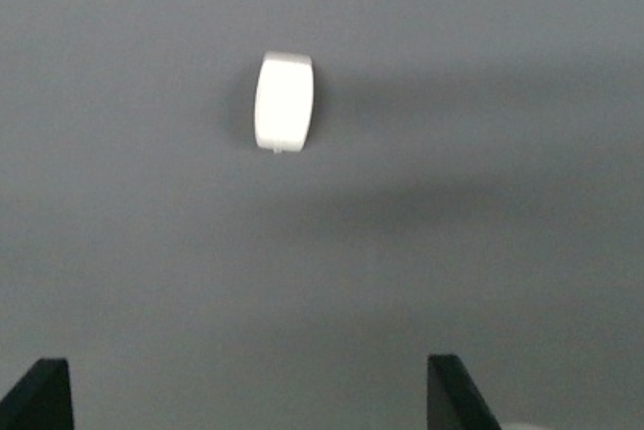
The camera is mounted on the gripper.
left/right + up/down from the tool axis to the bun at pixel column 284, row 104
1. right by 0.6 cm; down by 8.1 cm
2. right by 0.6 cm; up by 8.1 cm
-> 2
Would the hand remain short of the bun at pixel column 284, row 104 following a 40 cm forward move along its axis?
1. No
2. Yes
-> 1
